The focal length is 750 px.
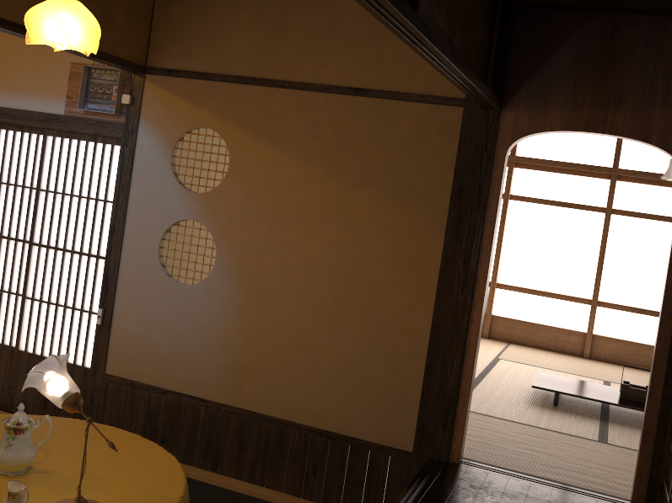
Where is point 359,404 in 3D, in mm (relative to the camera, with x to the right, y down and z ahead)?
(141, 902, 4458)

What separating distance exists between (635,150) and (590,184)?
89 cm

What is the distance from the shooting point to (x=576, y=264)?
1193cm

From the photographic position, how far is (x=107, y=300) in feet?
16.6

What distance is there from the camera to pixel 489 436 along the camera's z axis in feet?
15.9

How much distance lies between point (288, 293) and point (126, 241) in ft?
3.99

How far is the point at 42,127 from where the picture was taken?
525 centimetres

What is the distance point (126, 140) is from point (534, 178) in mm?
8554

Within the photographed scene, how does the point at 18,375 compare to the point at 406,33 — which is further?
the point at 18,375

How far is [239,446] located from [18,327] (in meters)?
1.86

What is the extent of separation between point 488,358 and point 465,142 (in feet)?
11.8

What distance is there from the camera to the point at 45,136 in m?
5.24

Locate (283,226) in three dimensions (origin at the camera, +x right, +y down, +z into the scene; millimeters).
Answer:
(-319, -156, 4599)

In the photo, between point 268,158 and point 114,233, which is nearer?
point 268,158

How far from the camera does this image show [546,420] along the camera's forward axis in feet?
17.7

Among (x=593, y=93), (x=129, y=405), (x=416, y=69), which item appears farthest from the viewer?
(x=129, y=405)

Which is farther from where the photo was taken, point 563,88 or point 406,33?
point 563,88

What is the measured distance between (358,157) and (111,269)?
6.13 feet

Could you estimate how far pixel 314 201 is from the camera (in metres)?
4.52

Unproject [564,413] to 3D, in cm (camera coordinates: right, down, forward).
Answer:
(173, 122, 565)

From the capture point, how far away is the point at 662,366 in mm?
3850

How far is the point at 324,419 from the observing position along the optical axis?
454 centimetres

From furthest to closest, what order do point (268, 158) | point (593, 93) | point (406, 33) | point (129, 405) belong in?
1. point (129, 405)
2. point (268, 158)
3. point (593, 93)
4. point (406, 33)
